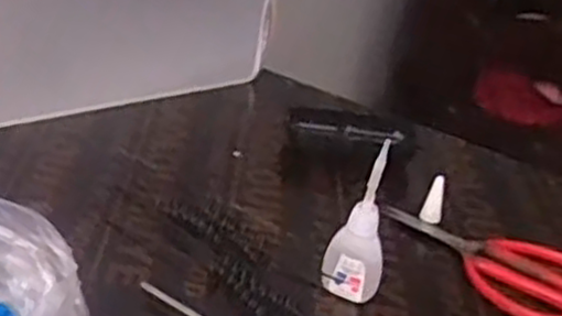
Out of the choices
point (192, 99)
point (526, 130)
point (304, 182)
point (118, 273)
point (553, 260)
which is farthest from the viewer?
point (526, 130)

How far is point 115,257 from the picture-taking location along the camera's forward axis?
1.695 feet

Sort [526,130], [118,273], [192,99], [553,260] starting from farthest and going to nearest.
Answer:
[526,130]
[192,99]
[553,260]
[118,273]

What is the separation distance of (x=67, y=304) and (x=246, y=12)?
16.14 inches

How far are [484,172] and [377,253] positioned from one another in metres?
0.228

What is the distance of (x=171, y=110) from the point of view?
2.363 ft

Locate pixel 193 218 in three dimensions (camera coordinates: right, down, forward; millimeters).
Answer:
(-61, 42, 557)

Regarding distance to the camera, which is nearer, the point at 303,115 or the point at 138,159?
the point at 138,159

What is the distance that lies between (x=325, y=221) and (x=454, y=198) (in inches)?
4.23

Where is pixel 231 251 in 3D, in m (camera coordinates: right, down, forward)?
(-0.033, 0.062, 0.530)

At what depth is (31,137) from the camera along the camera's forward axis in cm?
62.6

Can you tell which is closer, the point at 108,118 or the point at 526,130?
the point at 108,118

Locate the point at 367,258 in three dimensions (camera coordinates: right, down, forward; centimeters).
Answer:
(5.1, 6.1, 50.5)

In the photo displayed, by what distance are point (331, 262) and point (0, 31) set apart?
31.1 cm

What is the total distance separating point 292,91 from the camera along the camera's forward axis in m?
0.795

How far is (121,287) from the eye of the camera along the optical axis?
1.599 feet

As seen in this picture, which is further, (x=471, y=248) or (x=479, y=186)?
(x=479, y=186)

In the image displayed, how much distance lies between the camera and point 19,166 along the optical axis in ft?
1.931

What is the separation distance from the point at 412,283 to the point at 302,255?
0.240 ft

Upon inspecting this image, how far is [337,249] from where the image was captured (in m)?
0.502

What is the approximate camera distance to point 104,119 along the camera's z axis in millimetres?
689

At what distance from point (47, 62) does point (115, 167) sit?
11.2cm

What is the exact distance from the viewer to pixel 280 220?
0.590 meters
